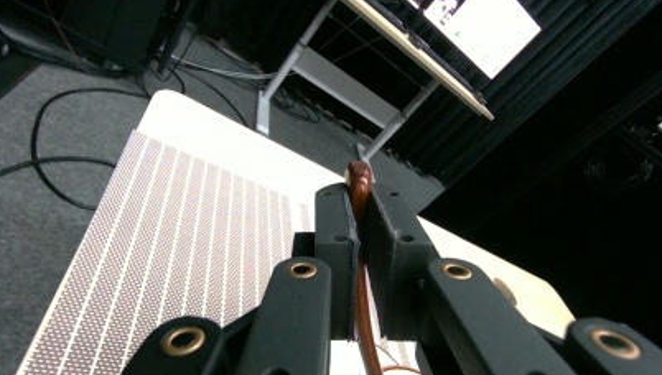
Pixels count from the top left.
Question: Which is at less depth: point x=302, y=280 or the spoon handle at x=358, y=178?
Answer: Point x=302, y=280.

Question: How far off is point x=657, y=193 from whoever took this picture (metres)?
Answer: ~1.361m.

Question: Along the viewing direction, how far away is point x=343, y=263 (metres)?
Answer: ~0.079m.

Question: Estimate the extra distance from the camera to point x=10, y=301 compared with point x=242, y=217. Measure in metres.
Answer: ~0.415m.

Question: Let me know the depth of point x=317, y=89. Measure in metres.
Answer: ~2.401m.

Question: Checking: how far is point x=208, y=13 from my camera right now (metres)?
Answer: ~2.019m.

